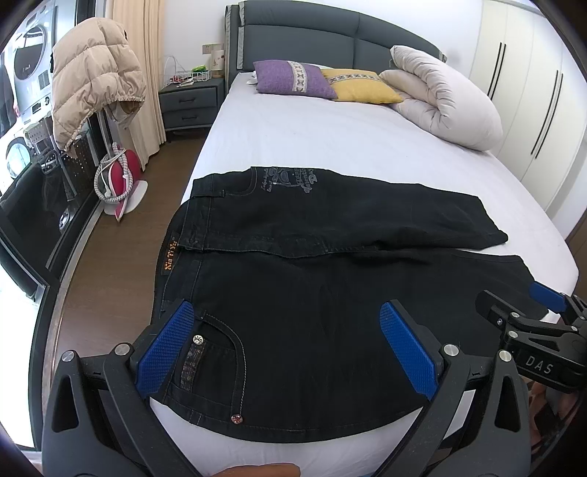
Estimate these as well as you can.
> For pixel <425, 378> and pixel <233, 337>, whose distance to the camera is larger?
pixel <233, 337>
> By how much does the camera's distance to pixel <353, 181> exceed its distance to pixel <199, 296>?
0.214 metres
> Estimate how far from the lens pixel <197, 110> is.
1.225 metres
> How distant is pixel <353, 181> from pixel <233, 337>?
0.391 metres
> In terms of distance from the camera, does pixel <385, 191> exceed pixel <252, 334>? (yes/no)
yes
